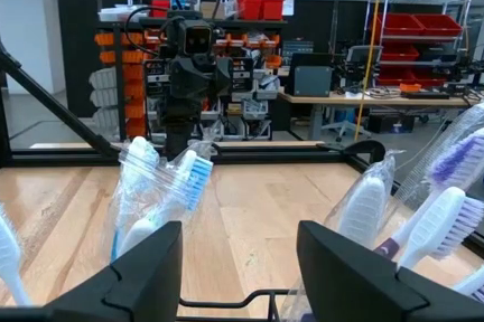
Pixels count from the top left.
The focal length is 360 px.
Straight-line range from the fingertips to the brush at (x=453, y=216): 9.5 cm.
